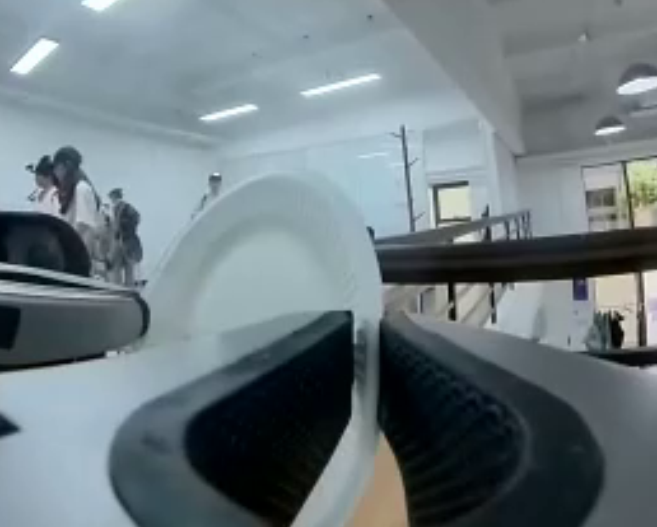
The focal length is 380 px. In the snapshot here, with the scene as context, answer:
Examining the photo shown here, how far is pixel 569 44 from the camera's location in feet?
13.861

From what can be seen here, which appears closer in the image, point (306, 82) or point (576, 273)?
point (576, 273)

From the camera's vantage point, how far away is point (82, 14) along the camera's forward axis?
387.6 cm

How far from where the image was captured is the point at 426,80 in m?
5.410

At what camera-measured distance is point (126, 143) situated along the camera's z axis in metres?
6.432

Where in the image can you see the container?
(273,268)

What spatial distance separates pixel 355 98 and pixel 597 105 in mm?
4573

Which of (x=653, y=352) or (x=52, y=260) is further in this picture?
(x=52, y=260)

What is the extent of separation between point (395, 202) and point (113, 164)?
494.2 centimetres

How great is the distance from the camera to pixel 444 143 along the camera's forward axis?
241.69 inches

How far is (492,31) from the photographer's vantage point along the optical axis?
13.083 feet

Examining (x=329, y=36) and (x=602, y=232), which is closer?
(x=602, y=232)

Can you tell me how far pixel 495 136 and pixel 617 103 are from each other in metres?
3.012

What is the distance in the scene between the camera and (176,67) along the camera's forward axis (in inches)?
226.80

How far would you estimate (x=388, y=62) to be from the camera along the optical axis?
17.562 feet

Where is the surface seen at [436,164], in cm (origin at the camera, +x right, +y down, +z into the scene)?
(188.2, -166.1, 638.9)

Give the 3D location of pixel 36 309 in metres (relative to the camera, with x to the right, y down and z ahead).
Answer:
(-0.127, 0.028, 0.159)

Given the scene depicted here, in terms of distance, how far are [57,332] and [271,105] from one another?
7.583 m
